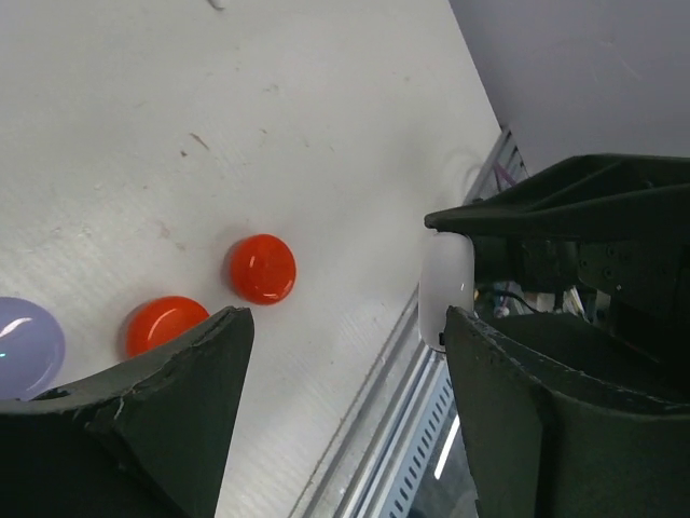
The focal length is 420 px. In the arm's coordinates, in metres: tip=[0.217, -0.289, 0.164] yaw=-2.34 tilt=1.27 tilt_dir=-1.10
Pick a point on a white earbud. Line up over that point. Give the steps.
White earbud: pixel (446, 280)
Going straight down, the gripper lands at: (165, 335)
Gap right in the image ~ 0.030 m
Gap up in the image ~ 0.014 m
Image right, in the arm's axes = (cos(yaw), sin(yaw)) = (cos(-2.34), sin(-2.34)) = (-0.696, -0.718)
Image up, in the arm's axes = (-sin(yaw), cos(yaw)) = (0.718, -0.696)
Move = gap right * image right + gap up * image up = 0.030 * (-0.696, -0.718) + 0.014 * (0.718, -0.696) = (-0.011, -0.031) m
Target = tip + move = (0.217, -0.289) + (-0.011, -0.031) = (0.206, -0.320) m
Length of the move = sqrt((-0.011)**2 + (-0.031)**2) = 0.033 m
Lined up to begin with (within 0.02 m)? 0.033 >= 0.02, so no
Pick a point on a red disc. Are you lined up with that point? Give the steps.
Red disc: pixel (262, 261)
Going straight down, the gripper lands at: (165, 335)
Gap right in the image ~ 0.050 m
Gap up in the image ~ 0.052 m
Image right, in the arm's axes = (cos(yaw), sin(yaw)) = (cos(-2.34), sin(-2.34)) = (-0.696, -0.718)
Image up, in the arm's axes = (-sin(yaw), cos(yaw)) = (0.718, -0.696)
Move = gap right * image right + gap up * image up = 0.050 * (-0.696, -0.718) + 0.052 * (0.718, -0.696) = (0.003, -0.072) m
Target = tip + move = (0.217, -0.289) + (0.003, -0.072) = (0.220, -0.361) m
Length of the move = sqrt(0.003**2 + (-0.072)**2) = 0.072 m
Lined up (within 0.02 m)? 0.072 >= 0.02, so no
